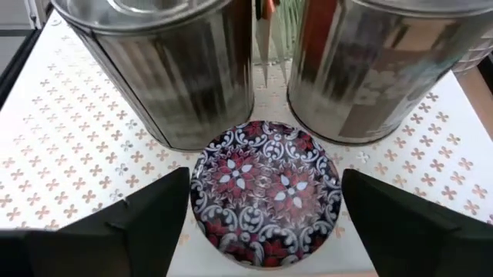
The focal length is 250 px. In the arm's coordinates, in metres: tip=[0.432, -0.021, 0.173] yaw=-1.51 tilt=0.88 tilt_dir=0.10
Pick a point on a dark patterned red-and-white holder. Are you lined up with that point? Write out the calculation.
Dark patterned red-and-white holder: at (265, 191)
Spot straight below the gripper: (269, 180)
Gap right in the picture: about -0.002 m
Gap up in the picture: about -0.009 m
Picture right, in the arm's axes = (cos(yaw), sin(yaw)) = (cos(-1.51), sin(-1.51)) = (0.061, -0.998)
Picture up, in the arm's axes = (-sin(yaw), cos(yaw)) = (0.998, 0.061)
Move = gap right * picture right + gap up * picture up = -0.002 * (0.061, -0.998) + (-0.009) * (0.998, 0.061) = (-0.009, 0.001) m
Goal = tip + move = (0.432, -0.021) + (-0.009, 0.001) = (0.423, -0.020) m
Length of the move = sqrt((-0.009)^2 + 0.001^2) = 0.009 m
Lined up (within 0.02 m)? 0.009 < 0.02, so yes
